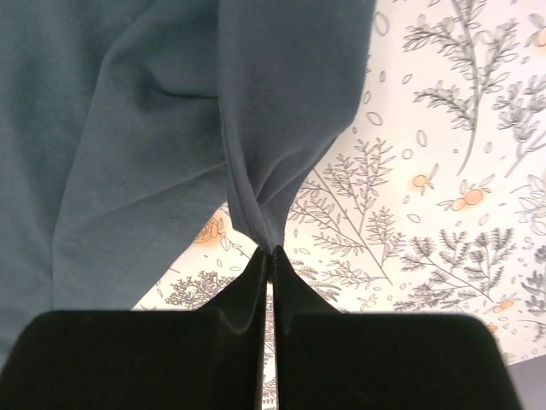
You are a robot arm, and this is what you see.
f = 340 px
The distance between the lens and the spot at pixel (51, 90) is 15.4cm.
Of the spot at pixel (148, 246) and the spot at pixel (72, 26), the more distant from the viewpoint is the spot at pixel (148, 246).
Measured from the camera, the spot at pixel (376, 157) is 19.2cm away.
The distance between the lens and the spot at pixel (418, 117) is 17.9cm.
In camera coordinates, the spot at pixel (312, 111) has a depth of 15.9cm.
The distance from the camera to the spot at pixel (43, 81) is 15.2cm.
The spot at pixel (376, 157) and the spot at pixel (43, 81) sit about 17.2cm from each other.
